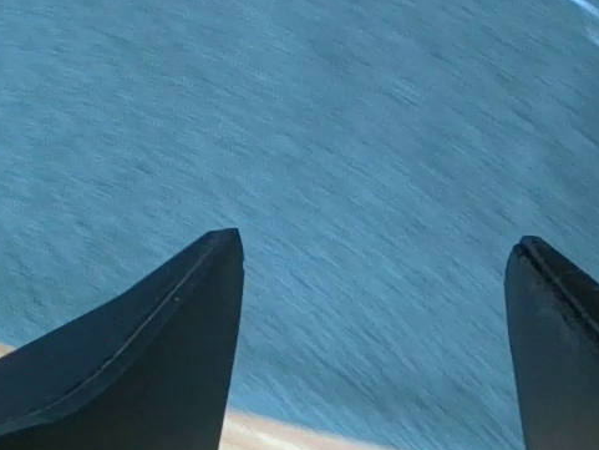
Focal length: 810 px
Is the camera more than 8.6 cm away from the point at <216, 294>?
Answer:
Yep
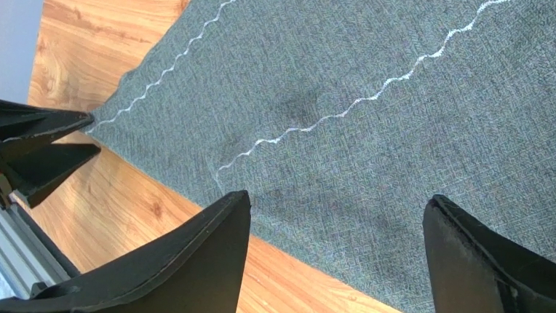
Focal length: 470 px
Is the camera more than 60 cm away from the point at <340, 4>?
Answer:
Nope
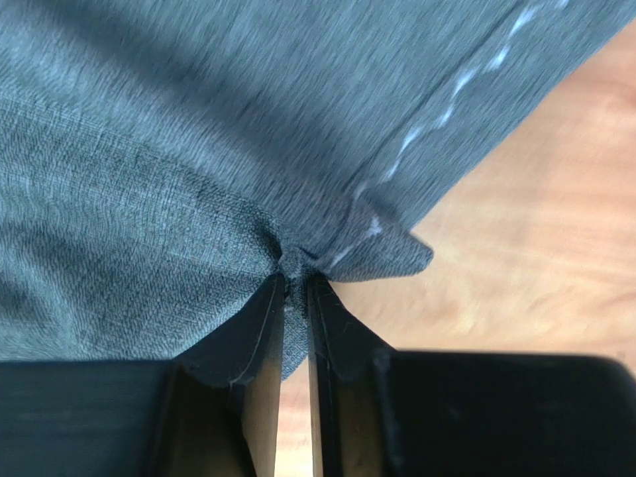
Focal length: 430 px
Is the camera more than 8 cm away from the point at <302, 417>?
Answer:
Yep
